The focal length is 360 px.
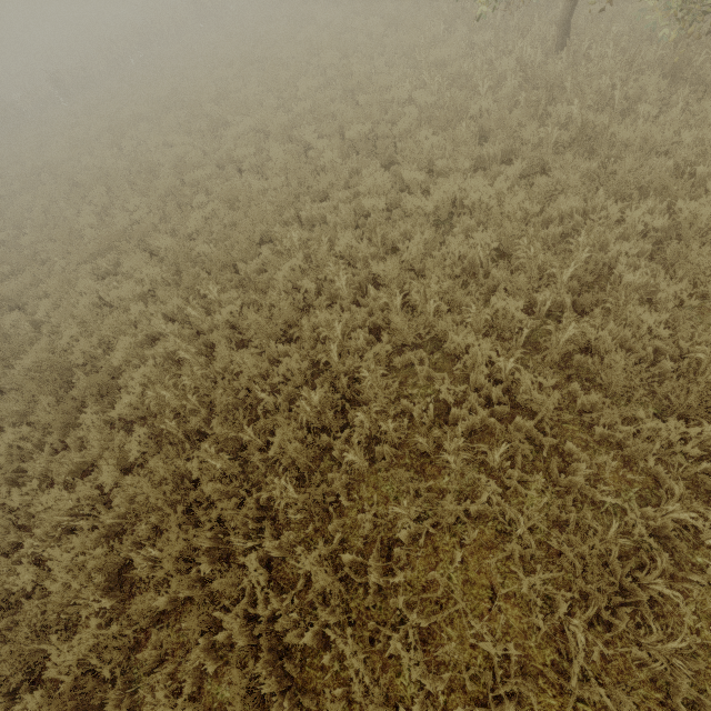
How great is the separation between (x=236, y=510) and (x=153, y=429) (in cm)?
255

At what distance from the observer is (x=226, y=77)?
15.0 metres

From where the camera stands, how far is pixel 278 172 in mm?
9141

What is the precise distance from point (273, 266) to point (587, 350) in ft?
18.1

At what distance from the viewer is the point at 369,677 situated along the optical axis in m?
3.24

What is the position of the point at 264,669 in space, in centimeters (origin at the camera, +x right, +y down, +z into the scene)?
(-89, 307, 348)

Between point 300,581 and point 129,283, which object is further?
point 129,283

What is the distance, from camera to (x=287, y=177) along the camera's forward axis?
9219 mm

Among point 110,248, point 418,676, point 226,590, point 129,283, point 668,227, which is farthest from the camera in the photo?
point 110,248

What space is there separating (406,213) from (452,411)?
178 inches

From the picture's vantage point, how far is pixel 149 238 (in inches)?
353

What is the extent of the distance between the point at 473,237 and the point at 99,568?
702cm

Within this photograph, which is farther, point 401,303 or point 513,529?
point 401,303

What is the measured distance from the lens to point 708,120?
588 cm

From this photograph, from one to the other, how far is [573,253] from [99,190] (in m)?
13.6

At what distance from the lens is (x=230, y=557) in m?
4.46

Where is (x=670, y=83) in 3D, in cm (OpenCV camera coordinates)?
(604, -521, 682)

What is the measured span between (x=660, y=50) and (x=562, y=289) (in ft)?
19.7

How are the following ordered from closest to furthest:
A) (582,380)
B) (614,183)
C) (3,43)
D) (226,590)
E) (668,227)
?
(226,590), (582,380), (668,227), (614,183), (3,43)

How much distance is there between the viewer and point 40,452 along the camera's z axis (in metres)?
5.91

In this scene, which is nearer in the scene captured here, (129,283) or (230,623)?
(230,623)

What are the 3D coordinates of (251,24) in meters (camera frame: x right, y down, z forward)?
(-5.21, -16.59, 17.84)

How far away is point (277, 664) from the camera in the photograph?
3.54 m
